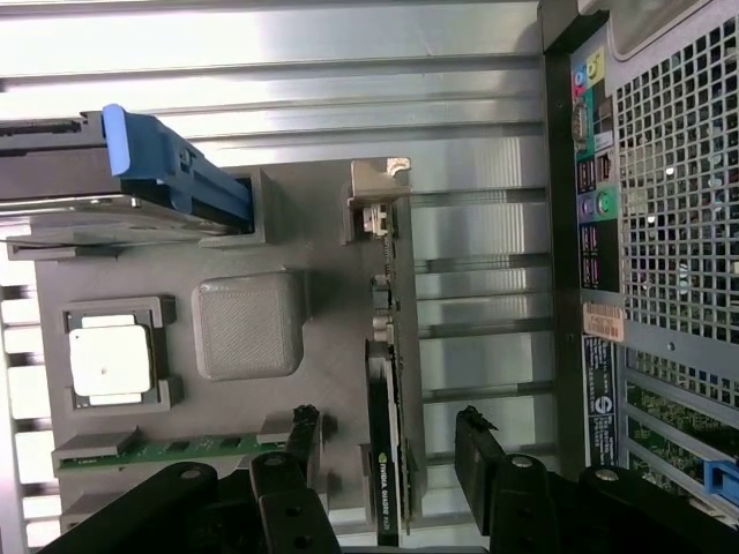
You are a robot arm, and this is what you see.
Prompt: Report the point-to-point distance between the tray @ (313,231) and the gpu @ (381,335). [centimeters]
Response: 9.2

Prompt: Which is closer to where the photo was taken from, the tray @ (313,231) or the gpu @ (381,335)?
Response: gpu

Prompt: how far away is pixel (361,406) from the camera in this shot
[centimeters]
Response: 27.1

